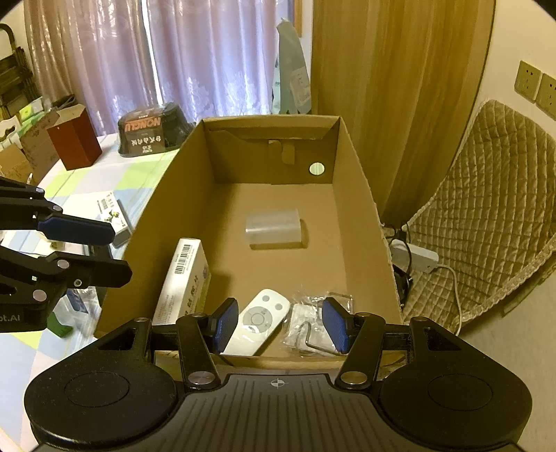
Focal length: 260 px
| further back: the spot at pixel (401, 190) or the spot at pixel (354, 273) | The spot at pixel (401, 190) |
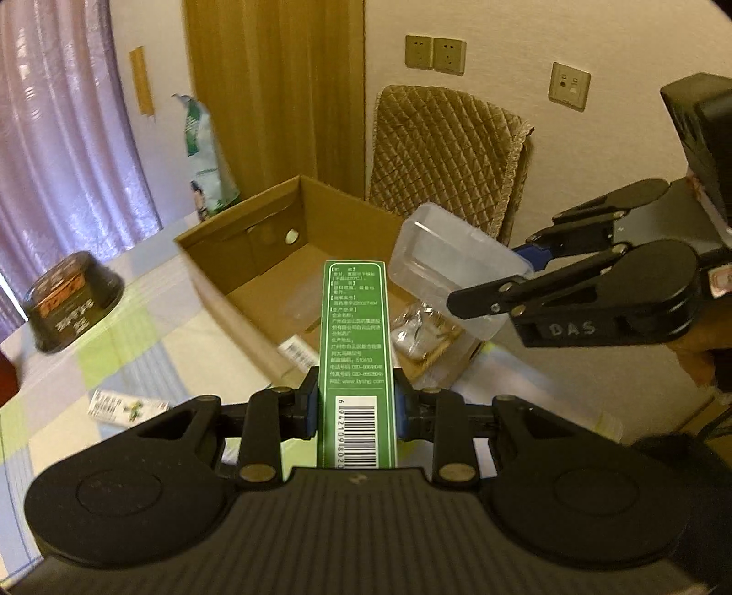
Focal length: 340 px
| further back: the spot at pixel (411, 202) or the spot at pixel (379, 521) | The spot at pixel (411, 202) |
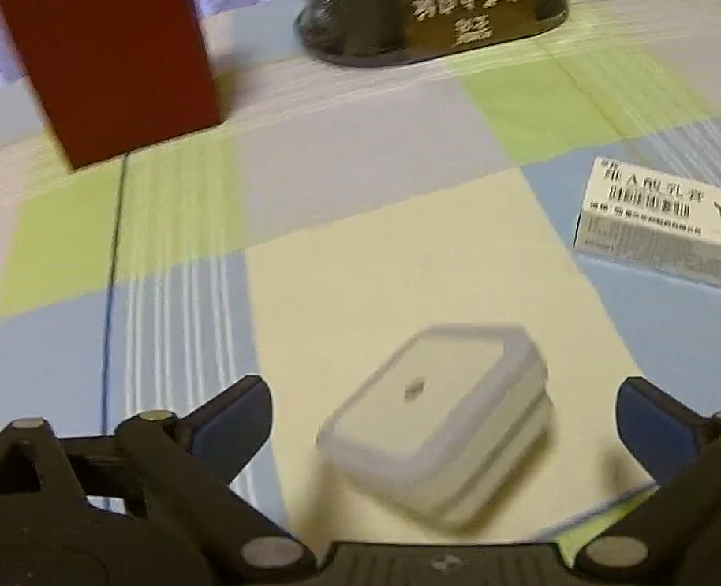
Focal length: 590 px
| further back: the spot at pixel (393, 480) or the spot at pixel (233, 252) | The spot at pixel (233, 252) |
